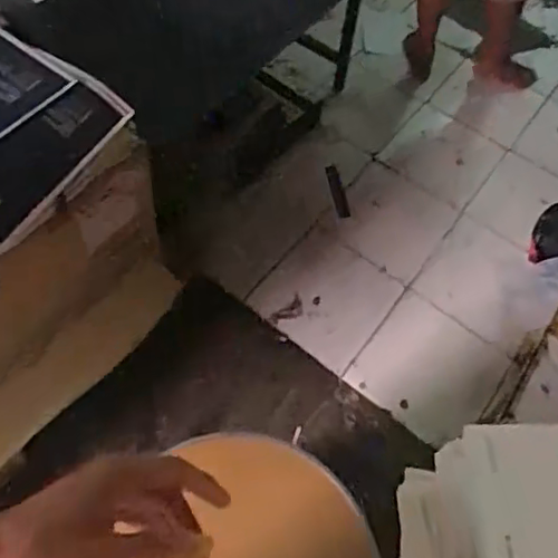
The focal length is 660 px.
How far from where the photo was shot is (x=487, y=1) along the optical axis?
2.468 m

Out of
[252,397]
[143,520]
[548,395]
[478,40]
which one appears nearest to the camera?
[143,520]

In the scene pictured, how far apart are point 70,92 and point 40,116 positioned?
0.063 metres

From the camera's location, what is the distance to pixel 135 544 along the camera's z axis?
0.458 m

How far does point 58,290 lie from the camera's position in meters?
1.437

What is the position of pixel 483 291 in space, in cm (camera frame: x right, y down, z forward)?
(54.0, 2.3, 177.4)

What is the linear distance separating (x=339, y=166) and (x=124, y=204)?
2.877 ft

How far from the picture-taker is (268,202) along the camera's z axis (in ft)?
6.320

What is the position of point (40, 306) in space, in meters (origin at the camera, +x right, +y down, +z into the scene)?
(-0.492, 0.045, 1.438)

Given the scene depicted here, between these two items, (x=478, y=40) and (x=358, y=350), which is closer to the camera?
(x=358, y=350)

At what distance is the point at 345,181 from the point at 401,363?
60.6cm

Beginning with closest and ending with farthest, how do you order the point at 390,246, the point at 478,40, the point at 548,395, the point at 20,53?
the point at 548,395
the point at 20,53
the point at 390,246
the point at 478,40

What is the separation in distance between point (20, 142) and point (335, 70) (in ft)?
5.016

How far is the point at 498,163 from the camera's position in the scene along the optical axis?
2149 mm

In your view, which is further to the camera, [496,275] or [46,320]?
[496,275]

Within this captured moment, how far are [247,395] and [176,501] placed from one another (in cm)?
125.1

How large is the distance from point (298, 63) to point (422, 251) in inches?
33.01

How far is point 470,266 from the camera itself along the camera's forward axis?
1.830 meters

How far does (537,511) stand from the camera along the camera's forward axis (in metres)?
0.652

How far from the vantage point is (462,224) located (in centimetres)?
204.3

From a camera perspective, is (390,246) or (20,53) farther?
(390,246)

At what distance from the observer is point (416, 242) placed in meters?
1.988

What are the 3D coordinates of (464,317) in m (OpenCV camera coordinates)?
(0.483, 0.088, 1.765)
